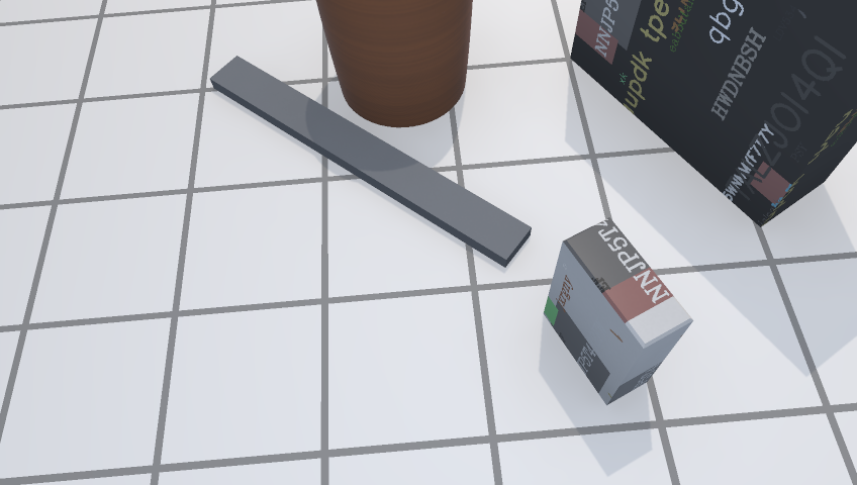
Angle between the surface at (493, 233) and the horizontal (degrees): 0
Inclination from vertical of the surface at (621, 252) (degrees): 90
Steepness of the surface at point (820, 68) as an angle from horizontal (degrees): 90
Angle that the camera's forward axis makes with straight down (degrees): 30
